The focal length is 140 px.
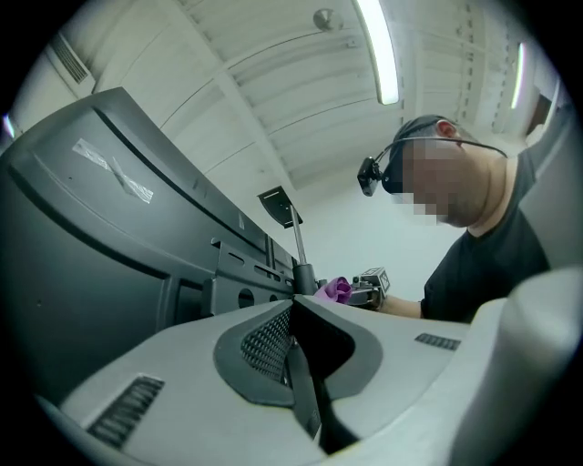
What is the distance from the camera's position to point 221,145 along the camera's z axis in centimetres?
124.7

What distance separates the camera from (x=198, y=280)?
0.567ft

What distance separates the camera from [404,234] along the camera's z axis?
3.530 ft

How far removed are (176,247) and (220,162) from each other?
5.407 ft

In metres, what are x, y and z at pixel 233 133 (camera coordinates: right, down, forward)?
(-0.618, -1.020, 1.176)

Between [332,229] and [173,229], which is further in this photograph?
[332,229]

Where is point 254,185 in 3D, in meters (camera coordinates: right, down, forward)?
(-0.524, -0.629, 1.770)

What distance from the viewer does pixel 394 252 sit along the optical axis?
3.459 ft

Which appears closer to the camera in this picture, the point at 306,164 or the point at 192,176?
the point at 192,176

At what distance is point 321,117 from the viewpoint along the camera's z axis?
1179 millimetres

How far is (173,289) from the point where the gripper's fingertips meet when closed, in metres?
0.161

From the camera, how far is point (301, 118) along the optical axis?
1.170 m

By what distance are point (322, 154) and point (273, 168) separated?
2.115 feet

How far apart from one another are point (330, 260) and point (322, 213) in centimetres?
52.6

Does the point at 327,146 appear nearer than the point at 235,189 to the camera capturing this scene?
Yes

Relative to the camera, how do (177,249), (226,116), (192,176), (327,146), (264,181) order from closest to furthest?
1. (177,249)
2. (192,176)
3. (226,116)
4. (327,146)
5. (264,181)

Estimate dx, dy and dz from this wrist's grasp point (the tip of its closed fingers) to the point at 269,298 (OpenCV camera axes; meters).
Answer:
(-0.045, 0.049, 0.085)

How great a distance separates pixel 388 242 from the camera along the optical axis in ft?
3.641

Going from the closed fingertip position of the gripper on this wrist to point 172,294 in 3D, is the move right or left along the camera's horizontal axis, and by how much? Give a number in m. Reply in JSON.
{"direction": "left", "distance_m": 0.158}

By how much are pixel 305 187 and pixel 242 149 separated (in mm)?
880

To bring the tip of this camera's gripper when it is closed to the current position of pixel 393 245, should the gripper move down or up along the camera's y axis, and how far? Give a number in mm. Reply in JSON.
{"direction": "down", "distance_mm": 74}

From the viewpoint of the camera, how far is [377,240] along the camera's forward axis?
1154mm

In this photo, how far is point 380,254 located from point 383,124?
155.5cm

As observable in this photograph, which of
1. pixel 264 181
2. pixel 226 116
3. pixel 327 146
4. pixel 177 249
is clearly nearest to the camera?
pixel 177 249

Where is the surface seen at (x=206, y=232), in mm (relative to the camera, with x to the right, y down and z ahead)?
(-161, 2, 230)

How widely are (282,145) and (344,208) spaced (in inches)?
38.98

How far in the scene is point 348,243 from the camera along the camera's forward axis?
1.243m
